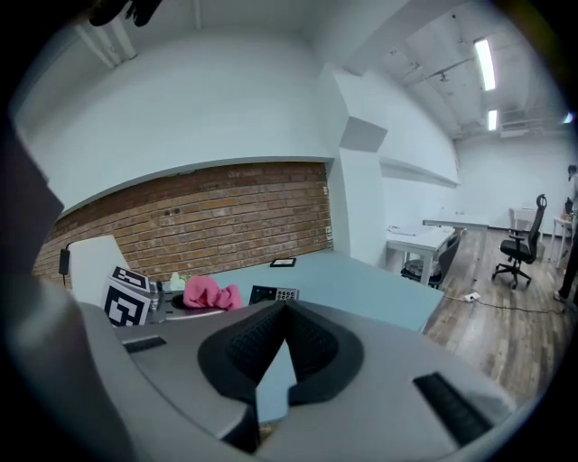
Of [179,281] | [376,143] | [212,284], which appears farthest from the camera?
[376,143]

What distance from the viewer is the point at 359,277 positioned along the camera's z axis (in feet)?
1.83

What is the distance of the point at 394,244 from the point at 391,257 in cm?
51.1

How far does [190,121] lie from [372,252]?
1.46 metres

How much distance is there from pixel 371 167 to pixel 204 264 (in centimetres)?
132.7

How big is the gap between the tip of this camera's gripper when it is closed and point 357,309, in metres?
0.41

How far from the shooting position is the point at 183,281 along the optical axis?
547 millimetres

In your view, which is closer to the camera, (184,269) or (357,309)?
(357,309)

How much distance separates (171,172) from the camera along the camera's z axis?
592 mm

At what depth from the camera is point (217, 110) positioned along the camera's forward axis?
57.1 cm

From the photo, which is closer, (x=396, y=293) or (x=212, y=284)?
(x=212, y=284)

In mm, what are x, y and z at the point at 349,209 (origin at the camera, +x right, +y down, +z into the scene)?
(393, -128, 830)

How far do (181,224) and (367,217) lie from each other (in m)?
1.22

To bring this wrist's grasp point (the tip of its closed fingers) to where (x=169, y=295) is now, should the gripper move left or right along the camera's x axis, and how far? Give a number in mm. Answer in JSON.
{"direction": "left", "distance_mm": 197}

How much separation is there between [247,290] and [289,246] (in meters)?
0.43

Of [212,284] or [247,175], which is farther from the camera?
[247,175]

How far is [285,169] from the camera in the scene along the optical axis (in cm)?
86.9

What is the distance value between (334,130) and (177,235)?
1.19 m

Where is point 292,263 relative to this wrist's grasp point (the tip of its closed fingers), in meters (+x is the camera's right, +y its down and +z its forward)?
(0.025, 0.151, 0.685)

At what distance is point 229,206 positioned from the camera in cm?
78.4

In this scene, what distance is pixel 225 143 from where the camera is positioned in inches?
24.32

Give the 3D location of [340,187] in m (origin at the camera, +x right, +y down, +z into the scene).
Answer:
(0.341, -0.280, 0.843)

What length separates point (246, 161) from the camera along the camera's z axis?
0.71 meters

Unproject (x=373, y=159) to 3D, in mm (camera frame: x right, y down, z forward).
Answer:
(635, -531, 862)

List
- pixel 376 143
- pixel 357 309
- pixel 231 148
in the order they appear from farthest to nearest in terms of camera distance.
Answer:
pixel 376 143, pixel 231 148, pixel 357 309

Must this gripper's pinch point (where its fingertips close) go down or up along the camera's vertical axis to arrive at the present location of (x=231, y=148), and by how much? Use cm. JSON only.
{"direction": "up", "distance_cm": 48.8}

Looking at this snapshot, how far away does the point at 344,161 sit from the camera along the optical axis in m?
0.79
